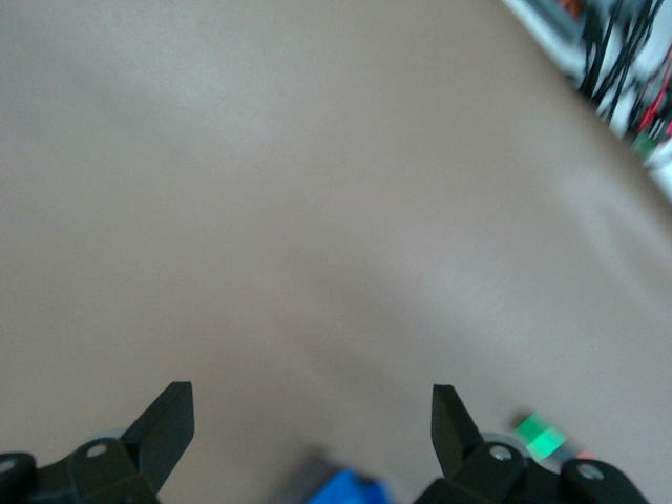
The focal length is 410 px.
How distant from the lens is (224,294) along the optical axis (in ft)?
1.594

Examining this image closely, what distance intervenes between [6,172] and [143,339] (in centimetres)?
23.4

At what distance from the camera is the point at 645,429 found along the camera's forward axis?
57.5 centimetres

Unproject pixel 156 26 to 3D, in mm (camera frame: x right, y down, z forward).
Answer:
(-191, -241, 423)

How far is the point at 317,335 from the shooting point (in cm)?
50.7

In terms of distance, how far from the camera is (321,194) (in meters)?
0.474

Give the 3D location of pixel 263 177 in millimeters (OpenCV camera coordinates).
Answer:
(-87, -89, 464)

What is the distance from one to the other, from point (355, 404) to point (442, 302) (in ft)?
0.571

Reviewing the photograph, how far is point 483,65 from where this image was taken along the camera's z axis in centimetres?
46.3

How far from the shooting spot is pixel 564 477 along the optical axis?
0.097 m

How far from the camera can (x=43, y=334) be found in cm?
47.5

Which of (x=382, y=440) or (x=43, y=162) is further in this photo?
(x=382, y=440)

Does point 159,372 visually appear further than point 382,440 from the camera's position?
No

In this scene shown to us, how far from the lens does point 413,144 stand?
0.474m

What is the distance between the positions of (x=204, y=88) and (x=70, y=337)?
33.0 cm

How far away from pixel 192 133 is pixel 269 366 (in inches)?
11.41
